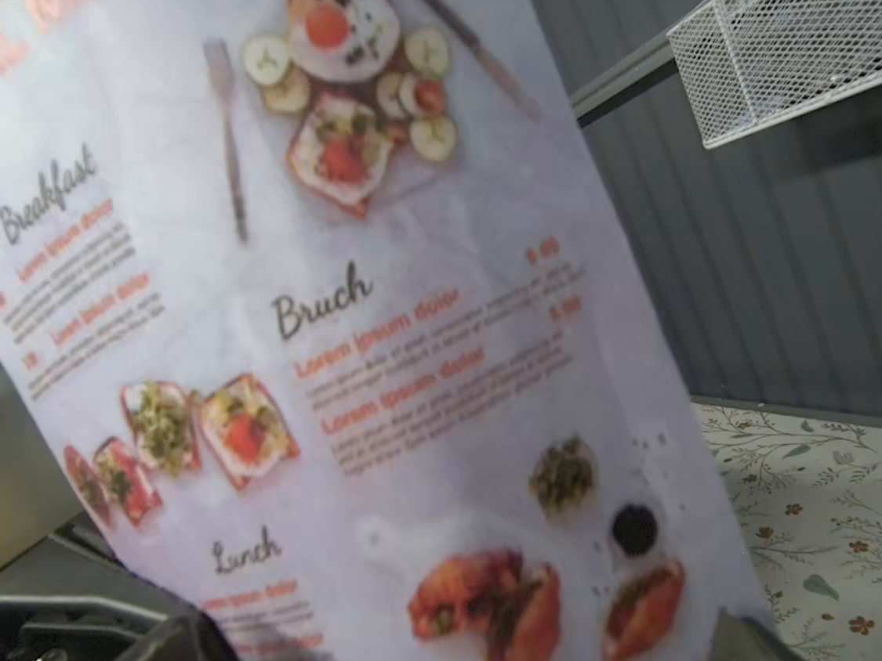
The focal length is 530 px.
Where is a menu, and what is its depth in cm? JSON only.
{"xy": [209, 113], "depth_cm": 7.5}
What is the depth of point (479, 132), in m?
0.08
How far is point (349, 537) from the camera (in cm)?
8.7
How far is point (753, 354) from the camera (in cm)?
73.6
